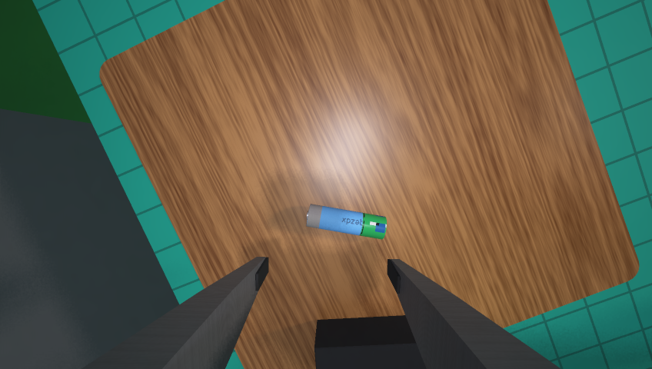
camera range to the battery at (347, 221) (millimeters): 211
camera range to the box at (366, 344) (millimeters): 204
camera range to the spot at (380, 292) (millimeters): 237
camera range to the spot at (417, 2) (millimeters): 212
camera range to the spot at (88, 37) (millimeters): 224
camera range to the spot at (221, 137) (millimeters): 228
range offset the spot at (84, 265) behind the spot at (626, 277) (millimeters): 239
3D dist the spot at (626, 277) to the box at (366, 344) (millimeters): 256
